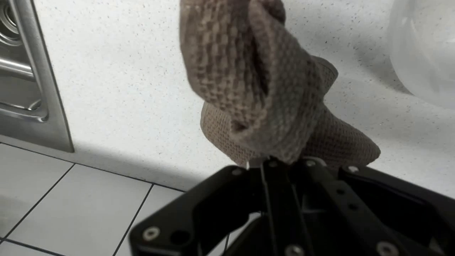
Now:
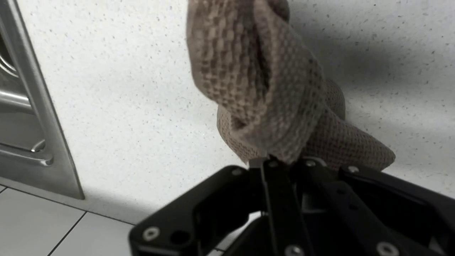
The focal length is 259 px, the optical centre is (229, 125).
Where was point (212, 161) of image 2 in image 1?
[183, 117]
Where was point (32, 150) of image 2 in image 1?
[29, 108]
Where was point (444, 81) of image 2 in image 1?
[333, 62]
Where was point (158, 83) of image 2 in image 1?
[142, 54]
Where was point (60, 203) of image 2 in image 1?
[50, 157]
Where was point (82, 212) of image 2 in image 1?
[71, 164]
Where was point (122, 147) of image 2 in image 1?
[110, 106]
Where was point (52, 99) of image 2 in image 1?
[51, 64]
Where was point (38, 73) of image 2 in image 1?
[41, 41]
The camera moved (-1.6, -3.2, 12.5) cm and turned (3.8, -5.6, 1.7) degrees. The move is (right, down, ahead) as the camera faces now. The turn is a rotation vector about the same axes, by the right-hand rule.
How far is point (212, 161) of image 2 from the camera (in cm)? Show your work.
In image 1: (183, 117)
Lens distortion: small
Without the rotation = (183, 117) rotated by (-3.8, 5.6, -1.7) degrees = (209, 135)
Shift in y = 135 - 161 = -26 px
Pixels from centre = 135 - 125 = 10 px
Depth = (focal length · move down - pixels from centre · move ahead) / shift = (259 · (-3.2) - 10 · 12.5) / (-26) = (-828.8 - 125) / (-26) = -953.8 / (-26) = 36.7 cm
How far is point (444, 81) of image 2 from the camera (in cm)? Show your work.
In image 1: (333, 62)
Lens distortion: small
Without the rotation = (333, 62) rotated by (-3.8, 5.6, -1.7) degrees = (360, 74)
Shift in x = 360 - 444 = -84 px
Pixels from centre = 360 - 229 = 131 px
Depth = (focal length · move right - pixels from centre · move ahead) / shift = (259 · (-1.6) - 131 · 12.5) / (-84) = (-414.4 - 1637.5) / (-84) = -2051.9 / (-84) = 24.4 cm
